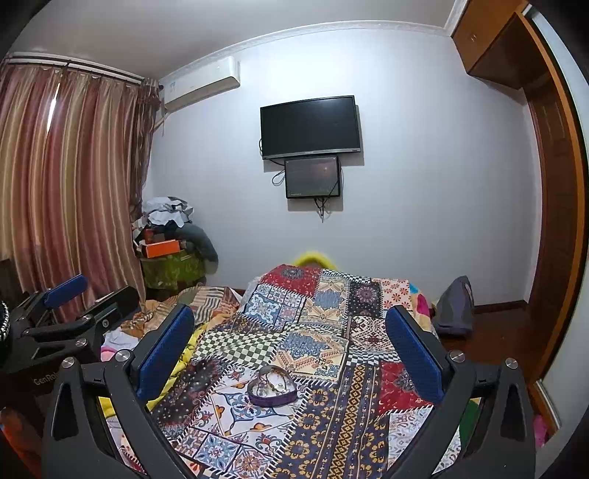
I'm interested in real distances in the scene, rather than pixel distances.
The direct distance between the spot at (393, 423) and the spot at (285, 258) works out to 158 cm.
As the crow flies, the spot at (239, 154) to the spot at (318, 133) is 68 cm.
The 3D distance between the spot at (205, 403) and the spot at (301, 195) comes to 144 cm.
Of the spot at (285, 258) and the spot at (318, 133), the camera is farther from the spot at (285, 258).
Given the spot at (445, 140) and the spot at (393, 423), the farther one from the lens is the spot at (445, 140).
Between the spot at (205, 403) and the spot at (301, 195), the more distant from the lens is the spot at (301, 195).
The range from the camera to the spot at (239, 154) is 175 cm.
